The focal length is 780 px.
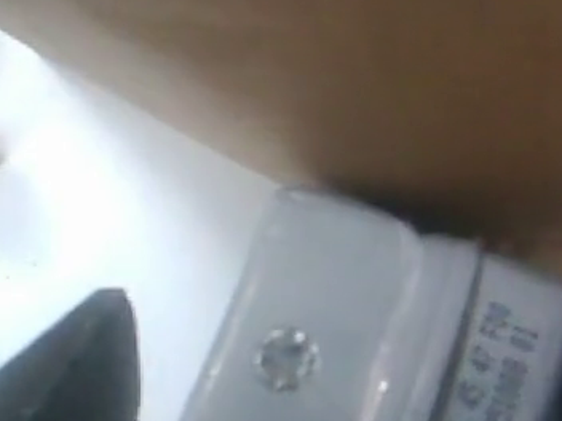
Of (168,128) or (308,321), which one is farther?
(168,128)

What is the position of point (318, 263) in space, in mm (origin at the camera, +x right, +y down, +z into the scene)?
(5, 7, 106)

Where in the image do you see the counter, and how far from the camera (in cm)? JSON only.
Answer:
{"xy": [75, 257], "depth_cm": 22.4}

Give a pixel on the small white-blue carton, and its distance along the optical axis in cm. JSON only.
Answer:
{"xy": [361, 418], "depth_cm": 10.0}

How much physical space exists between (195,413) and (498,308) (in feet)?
0.135

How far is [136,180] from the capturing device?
8.94 inches

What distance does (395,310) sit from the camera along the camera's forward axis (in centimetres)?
10.2

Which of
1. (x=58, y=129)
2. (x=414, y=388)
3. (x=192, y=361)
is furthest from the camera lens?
(x=58, y=129)

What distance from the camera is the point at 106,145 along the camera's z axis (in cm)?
23.2

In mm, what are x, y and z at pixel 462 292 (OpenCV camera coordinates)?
(23, 11, 101)

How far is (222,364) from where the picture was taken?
10.5 centimetres

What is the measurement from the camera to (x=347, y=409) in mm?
100

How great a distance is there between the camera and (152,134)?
0.230 m

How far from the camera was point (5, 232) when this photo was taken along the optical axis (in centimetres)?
23.0

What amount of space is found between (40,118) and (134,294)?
2.44 inches

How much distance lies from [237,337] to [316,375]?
0.012 meters

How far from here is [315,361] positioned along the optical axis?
0.337 ft

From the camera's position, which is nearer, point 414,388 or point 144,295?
point 414,388
